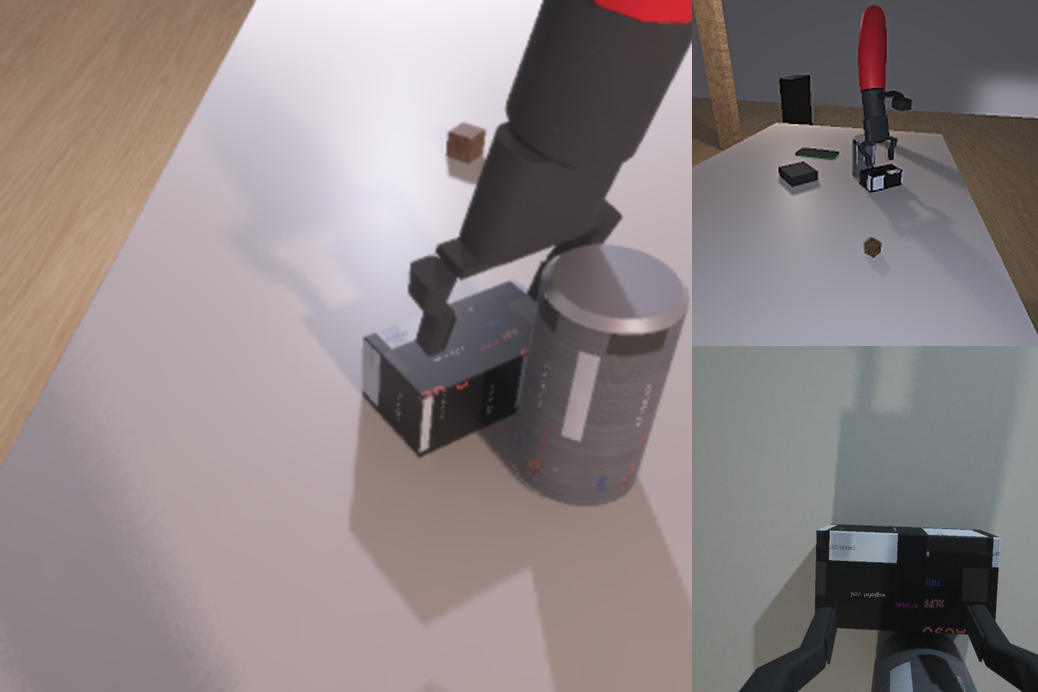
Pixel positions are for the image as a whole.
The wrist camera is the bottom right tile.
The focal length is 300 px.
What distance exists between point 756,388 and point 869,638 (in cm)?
20.0

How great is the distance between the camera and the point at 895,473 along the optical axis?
21.7cm

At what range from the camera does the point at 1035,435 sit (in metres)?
0.206

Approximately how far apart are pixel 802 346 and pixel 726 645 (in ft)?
0.748

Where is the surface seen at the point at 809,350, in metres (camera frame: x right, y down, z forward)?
(-0.039, -0.119, 0.217)

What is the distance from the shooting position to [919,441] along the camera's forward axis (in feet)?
0.703

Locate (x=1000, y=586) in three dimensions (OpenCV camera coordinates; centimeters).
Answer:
(9.9, 4.9, 21.6)

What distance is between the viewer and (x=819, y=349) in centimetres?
21.7

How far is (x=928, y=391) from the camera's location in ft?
0.693

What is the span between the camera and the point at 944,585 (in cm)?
17.5

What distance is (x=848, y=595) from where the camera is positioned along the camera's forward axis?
0.181m

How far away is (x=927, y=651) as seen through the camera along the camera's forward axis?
0.600ft

